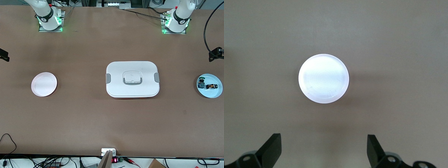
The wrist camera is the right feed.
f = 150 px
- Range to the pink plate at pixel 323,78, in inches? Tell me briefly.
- Looks like 21.8 inches.
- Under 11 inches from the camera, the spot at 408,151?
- No
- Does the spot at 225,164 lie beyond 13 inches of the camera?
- Yes
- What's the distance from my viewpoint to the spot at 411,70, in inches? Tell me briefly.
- About 21.7 inches from the camera.
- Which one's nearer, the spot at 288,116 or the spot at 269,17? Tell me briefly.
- The spot at 269,17, it seems.
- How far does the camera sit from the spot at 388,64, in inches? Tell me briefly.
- The camera is 21.5 inches from the spot at 388,64.
